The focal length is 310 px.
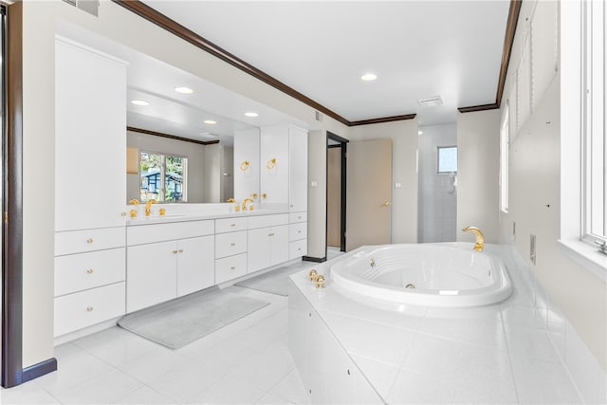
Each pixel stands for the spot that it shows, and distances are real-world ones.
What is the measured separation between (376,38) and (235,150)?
222cm

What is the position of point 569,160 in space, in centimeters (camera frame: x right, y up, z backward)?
(85, 13, -100)

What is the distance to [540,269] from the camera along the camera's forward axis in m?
1.37

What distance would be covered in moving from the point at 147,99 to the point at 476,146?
4.24m

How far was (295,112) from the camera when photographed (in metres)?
3.86

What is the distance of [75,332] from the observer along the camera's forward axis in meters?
2.01

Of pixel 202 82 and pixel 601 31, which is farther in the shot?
pixel 202 82

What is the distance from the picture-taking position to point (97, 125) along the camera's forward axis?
2.03 m

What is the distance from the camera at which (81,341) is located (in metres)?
2.03

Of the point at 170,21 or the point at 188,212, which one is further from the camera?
the point at 188,212

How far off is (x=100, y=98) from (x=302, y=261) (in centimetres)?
334

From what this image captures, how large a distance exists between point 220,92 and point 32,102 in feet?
4.98

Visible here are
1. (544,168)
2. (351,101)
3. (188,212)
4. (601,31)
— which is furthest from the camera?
(351,101)

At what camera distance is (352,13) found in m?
2.21

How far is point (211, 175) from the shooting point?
12.0 feet

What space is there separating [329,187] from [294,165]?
164cm

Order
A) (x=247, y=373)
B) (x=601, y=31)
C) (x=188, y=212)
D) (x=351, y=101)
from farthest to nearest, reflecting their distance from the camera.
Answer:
(x=351, y=101)
(x=188, y=212)
(x=247, y=373)
(x=601, y=31)

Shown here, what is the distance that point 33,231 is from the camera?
1603 millimetres

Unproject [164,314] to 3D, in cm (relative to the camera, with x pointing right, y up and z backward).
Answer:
(-113, -91, -253)

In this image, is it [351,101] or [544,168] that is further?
[351,101]

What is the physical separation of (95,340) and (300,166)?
10.2 feet

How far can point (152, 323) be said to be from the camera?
7.65 ft

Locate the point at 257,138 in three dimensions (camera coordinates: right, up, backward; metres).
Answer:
(-0.65, 0.90, -4.39)
